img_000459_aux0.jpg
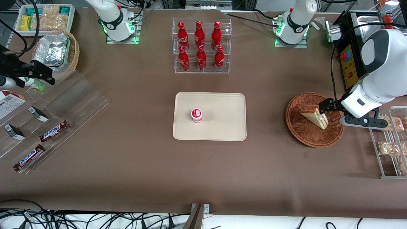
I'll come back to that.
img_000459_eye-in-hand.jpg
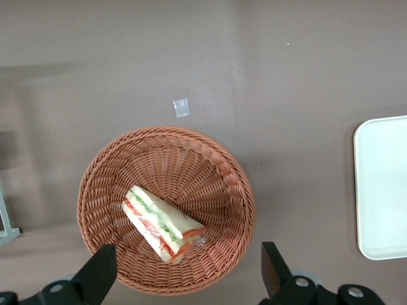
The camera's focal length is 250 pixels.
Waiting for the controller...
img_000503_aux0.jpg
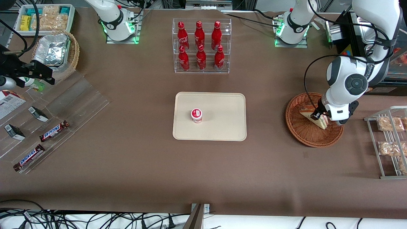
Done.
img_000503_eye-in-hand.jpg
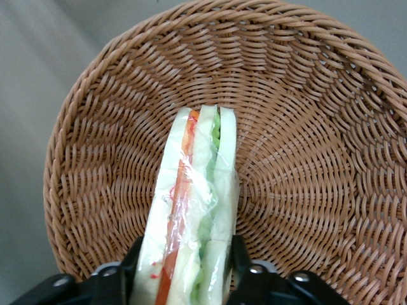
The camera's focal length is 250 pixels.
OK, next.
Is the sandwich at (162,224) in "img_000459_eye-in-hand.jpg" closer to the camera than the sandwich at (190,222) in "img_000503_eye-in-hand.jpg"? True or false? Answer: False
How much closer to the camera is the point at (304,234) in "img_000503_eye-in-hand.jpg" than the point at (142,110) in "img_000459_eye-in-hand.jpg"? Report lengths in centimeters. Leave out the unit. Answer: 23.0
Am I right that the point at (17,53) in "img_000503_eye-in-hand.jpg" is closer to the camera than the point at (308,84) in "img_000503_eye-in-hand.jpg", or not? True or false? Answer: False
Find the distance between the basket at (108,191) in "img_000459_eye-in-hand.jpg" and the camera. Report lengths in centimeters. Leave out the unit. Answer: 44.7
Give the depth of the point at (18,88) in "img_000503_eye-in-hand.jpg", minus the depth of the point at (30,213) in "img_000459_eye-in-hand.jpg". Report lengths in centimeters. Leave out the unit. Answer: -20.9
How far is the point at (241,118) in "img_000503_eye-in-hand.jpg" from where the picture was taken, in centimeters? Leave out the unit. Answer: 21.8
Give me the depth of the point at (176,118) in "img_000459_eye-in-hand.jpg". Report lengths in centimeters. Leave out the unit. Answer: 44.6
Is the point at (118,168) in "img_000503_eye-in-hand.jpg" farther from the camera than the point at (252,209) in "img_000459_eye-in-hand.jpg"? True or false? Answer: False
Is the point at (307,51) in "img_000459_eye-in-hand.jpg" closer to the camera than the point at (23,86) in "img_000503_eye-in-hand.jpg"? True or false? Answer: False
